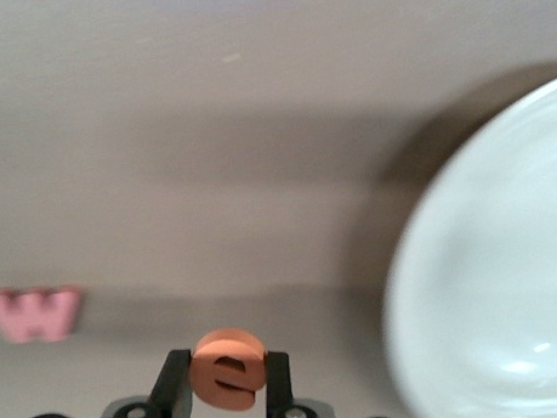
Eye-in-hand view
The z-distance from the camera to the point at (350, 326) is 0.23 m.
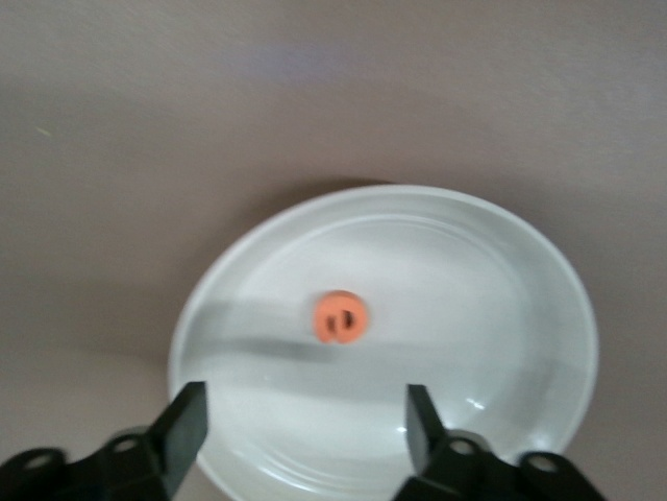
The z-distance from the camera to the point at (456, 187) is 0.18 m.
